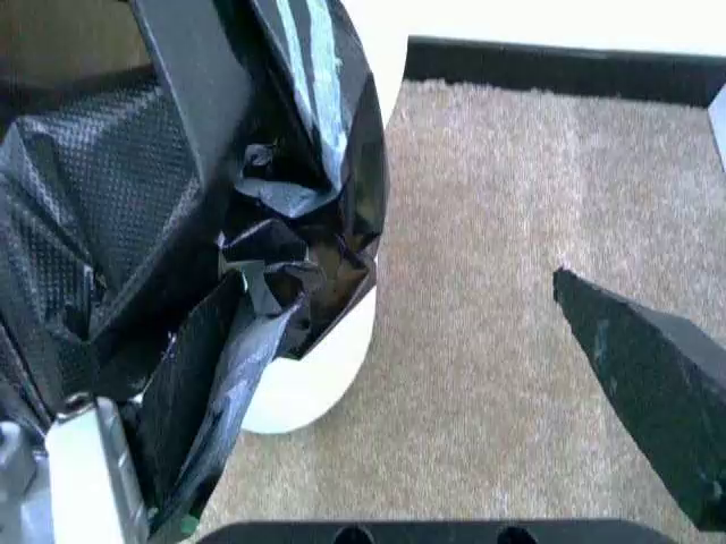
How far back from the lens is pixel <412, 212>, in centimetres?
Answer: ~45.9 centimetres.
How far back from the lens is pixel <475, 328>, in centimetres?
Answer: ~39.9 centimetres.
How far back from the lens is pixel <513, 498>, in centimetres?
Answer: ~34.0 centimetres.
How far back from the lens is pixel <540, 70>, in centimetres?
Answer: ~49.6 centimetres.
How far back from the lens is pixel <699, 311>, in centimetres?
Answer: ~38.8 centimetres.
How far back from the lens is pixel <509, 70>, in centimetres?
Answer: ~50.4 centimetres.
